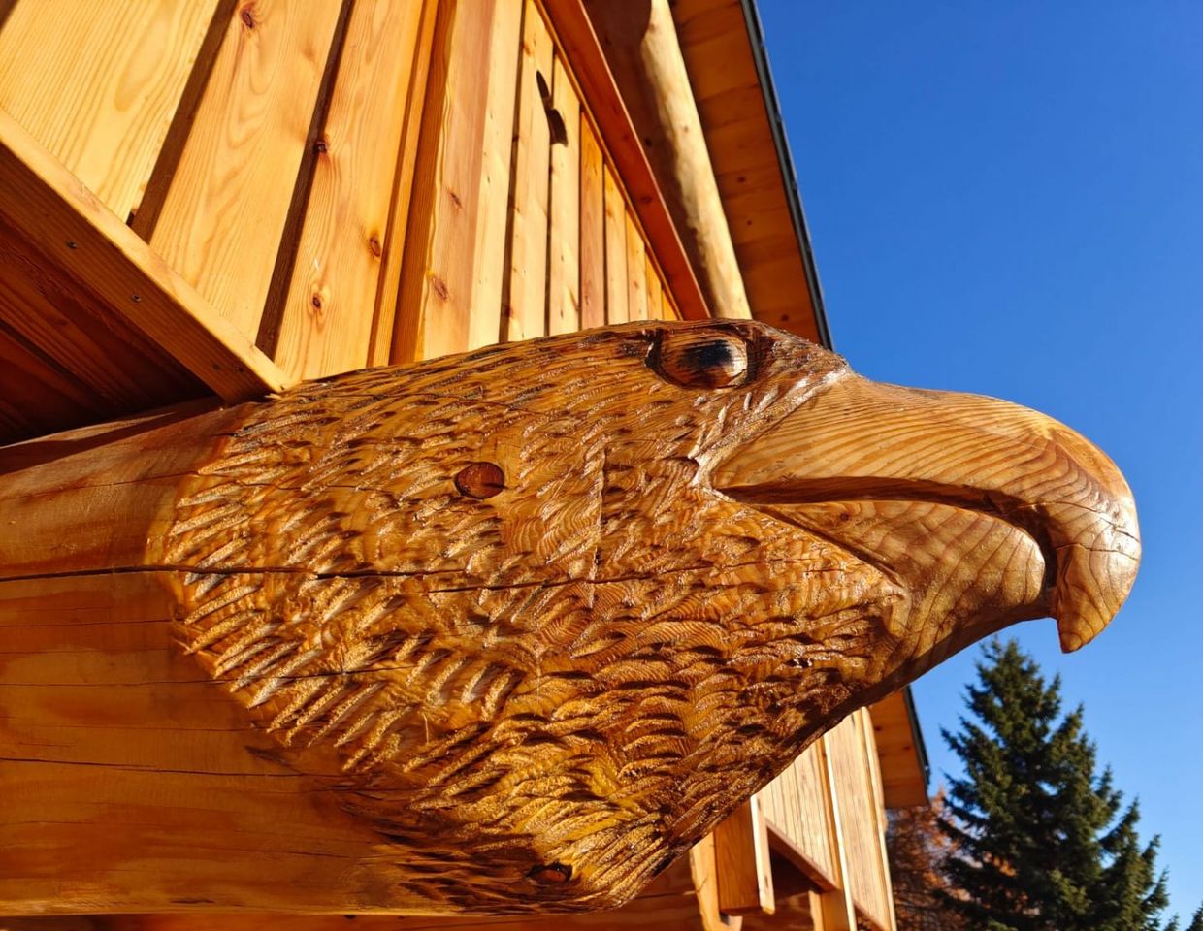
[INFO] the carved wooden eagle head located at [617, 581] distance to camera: 37.1 in.
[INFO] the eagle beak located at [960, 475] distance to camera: 37.5 in.
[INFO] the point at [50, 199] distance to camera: 37.5 in.
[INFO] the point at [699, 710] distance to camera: 37.1 in.
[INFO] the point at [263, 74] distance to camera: 48.4 in.
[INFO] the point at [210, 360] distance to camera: 40.8 in.
